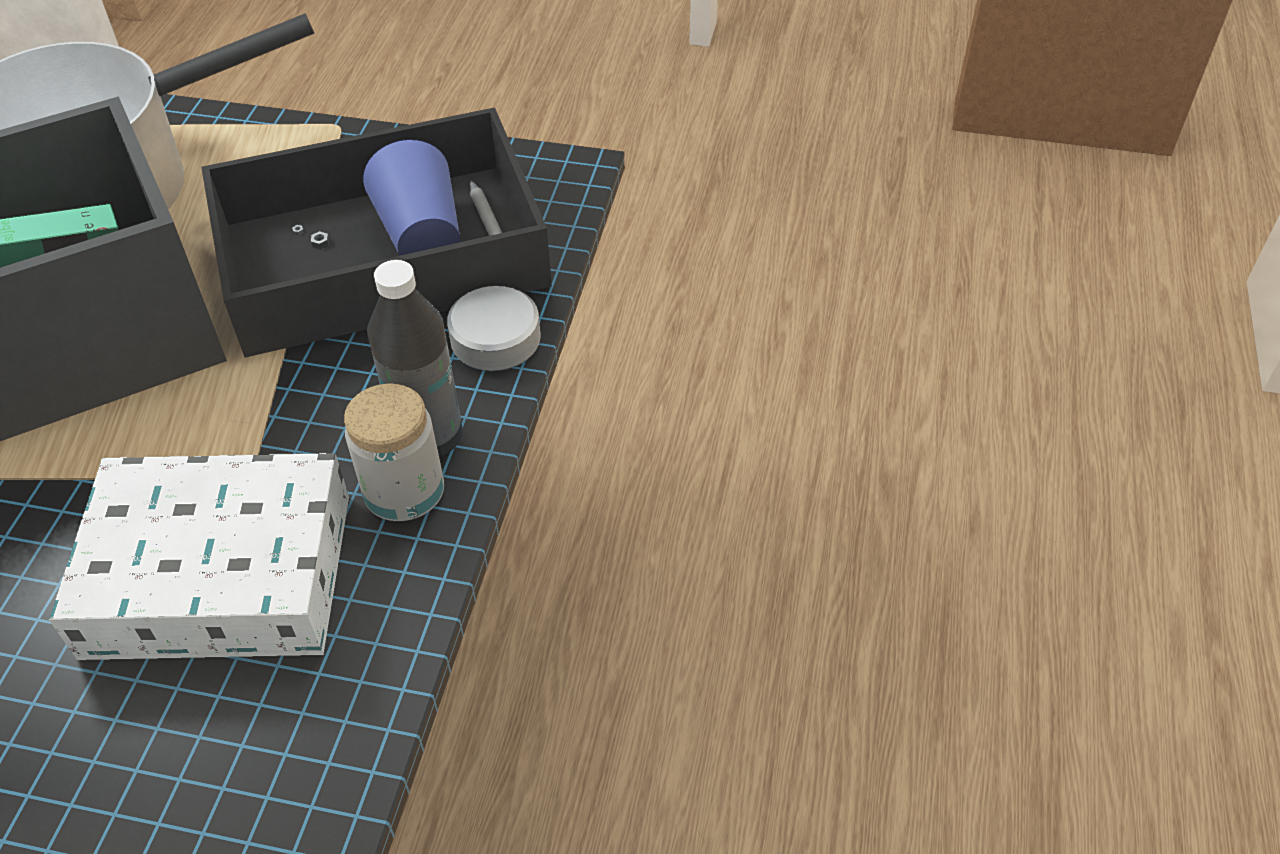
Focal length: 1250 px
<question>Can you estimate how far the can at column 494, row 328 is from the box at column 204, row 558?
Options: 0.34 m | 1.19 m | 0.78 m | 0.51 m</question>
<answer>0.34 m</answer>
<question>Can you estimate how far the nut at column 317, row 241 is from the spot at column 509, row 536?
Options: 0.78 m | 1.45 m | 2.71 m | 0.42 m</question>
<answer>0.78 m</answer>
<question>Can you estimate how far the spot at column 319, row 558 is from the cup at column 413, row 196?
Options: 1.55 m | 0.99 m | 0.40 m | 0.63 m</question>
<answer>0.40 m</answer>
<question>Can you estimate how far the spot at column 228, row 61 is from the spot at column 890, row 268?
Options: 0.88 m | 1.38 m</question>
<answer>1.38 m</answer>
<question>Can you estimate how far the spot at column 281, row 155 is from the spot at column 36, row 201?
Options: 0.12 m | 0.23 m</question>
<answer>0.23 m</answer>
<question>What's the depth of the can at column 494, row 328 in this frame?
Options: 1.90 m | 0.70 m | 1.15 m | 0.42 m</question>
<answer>1.15 m</answer>
